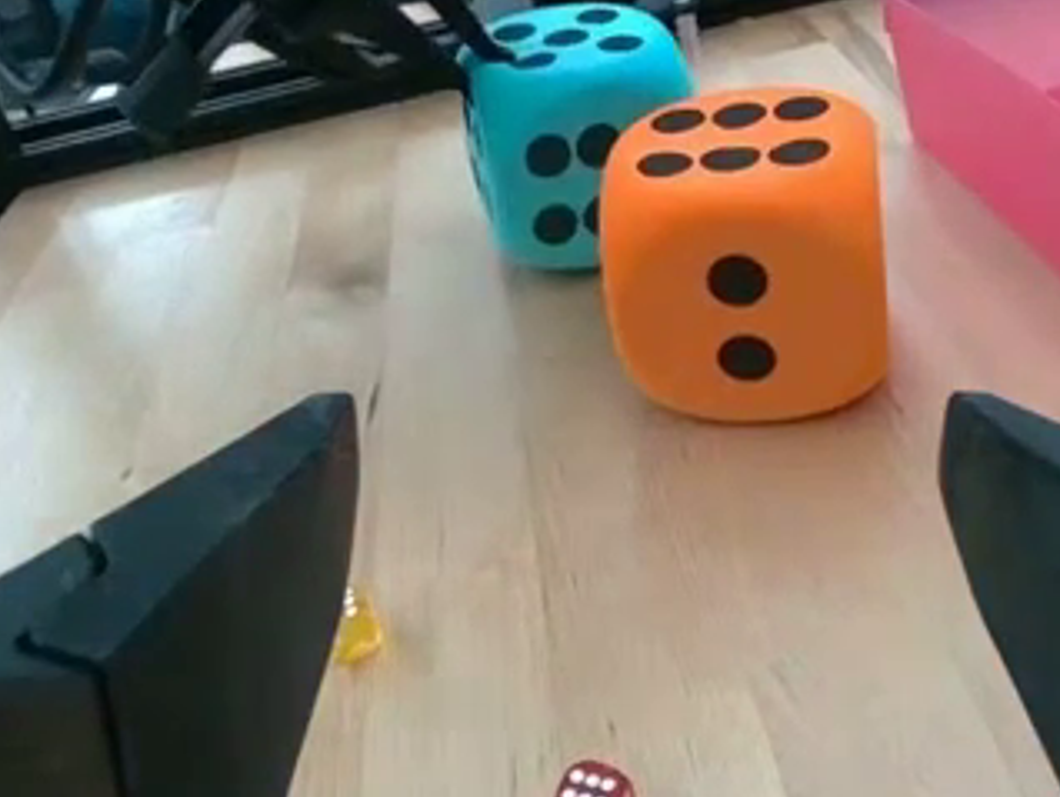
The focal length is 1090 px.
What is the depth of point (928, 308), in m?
0.36
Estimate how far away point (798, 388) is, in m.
0.32
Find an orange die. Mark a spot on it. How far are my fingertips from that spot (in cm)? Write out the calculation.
Where the fingertips would meet: pixel (667, 439), depth: about 10.9 cm
Orange die: pixel (741, 178), depth: about 29.9 cm
Forward = object depth - fingertip depth = 29.9 - 10.9 = 19.0 cm
Right of the fingertips: about 3.9 cm
Down from the fingertips: about -4.0 cm
Straight-line distance = sqrt(forward^2 + right^2 + down^2) = sqrt(19.0^2 + 3.9^2 + (-4.0)^2) = 19.8 cm
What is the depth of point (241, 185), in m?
0.58
